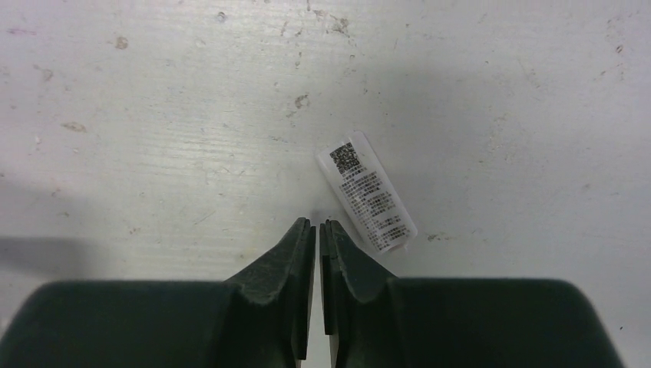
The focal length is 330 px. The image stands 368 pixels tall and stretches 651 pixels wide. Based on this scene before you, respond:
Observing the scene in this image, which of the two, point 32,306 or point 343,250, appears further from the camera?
point 343,250

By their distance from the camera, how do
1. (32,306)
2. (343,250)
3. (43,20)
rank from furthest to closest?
(43,20) → (343,250) → (32,306)

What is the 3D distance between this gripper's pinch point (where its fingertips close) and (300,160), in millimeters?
29

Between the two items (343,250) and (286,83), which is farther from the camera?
(286,83)

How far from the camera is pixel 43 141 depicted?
0.494 ft

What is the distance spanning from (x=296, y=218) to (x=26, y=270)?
0.483 feet

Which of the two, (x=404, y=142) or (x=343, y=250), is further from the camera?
(x=404, y=142)

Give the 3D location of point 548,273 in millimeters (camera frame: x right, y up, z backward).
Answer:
(115, -46, -168)

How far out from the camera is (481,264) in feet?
0.55

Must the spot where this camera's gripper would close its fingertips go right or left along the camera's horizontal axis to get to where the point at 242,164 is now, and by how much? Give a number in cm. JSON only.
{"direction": "left", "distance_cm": 3.4}

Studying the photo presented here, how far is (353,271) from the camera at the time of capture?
8.5 centimetres

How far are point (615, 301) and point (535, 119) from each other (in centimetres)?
11.3

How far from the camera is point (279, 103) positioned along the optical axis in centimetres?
14.3

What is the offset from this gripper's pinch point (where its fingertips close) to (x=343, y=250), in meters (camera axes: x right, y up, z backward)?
(0.009, -0.002, 0.048)

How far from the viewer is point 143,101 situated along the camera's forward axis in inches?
5.66

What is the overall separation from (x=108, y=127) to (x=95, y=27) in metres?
0.04

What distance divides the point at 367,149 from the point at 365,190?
1.9 centimetres

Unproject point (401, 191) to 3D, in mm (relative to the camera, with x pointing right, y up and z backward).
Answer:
(36, -4, -155)

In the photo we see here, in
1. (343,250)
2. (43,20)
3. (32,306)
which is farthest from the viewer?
(43,20)

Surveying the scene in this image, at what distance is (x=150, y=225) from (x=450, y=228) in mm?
146

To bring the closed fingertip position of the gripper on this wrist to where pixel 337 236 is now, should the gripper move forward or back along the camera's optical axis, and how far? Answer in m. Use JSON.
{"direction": "back", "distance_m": 0.034}

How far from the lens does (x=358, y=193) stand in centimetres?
15.2

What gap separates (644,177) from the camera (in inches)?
5.92

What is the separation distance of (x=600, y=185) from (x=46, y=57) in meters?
0.25

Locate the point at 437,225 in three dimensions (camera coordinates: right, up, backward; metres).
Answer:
(0.055, -0.020, -0.160)

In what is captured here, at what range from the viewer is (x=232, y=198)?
15.8 cm

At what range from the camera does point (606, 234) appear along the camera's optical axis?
16.0cm
